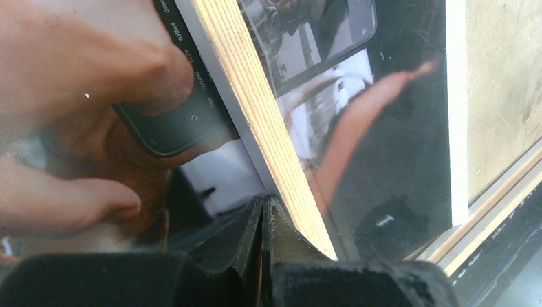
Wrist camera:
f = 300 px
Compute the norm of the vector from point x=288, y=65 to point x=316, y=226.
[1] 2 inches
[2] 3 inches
2
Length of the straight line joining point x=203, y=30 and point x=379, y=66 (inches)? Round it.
4 inches
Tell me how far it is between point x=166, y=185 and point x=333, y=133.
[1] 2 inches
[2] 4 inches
2
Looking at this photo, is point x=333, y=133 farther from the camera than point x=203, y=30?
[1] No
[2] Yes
2
